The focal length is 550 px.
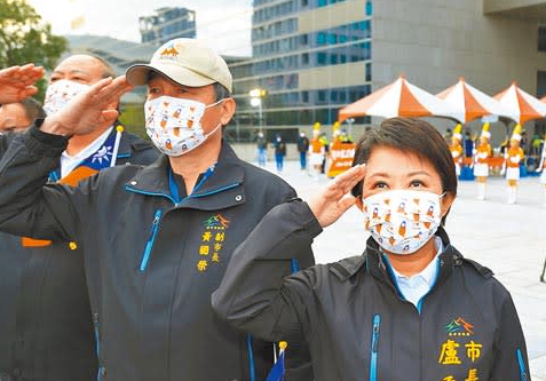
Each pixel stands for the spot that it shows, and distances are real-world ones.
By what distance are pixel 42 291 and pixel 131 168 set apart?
2.19ft

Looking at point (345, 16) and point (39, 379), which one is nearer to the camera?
point (39, 379)

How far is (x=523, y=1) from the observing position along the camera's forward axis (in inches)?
1364

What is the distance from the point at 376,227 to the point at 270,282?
1.28 ft

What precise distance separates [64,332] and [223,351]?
81cm

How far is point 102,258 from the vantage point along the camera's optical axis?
6.48ft

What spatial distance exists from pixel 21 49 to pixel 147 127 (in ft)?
126

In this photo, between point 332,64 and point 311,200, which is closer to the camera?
point 311,200

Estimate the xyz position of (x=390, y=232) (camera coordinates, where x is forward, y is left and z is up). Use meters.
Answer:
(1.78, -0.37, -0.13)

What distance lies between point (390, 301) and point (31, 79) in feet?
5.65

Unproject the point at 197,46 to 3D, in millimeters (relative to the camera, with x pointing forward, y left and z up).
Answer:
(2046, 282, 538)

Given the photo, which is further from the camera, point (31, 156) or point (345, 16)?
point (345, 16)

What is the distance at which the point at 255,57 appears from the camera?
1617 inches

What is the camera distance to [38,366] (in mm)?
2271

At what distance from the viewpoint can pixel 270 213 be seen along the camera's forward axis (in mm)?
1721

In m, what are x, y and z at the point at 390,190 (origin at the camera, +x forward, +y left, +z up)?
(1.81, -0.38, 0.00)

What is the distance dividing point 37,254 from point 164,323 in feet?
2.75

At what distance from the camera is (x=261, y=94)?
30292 millimetres

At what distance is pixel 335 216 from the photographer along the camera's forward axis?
1.75 metres

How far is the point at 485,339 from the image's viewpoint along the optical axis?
163cm

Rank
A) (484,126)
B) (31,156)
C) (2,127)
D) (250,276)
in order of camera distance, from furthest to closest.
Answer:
(484,126) > (2,127) > (31,156) > (250,276)

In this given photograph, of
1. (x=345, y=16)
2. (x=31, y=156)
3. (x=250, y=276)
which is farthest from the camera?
(x=345, y=16)

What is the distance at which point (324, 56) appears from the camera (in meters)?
36.2
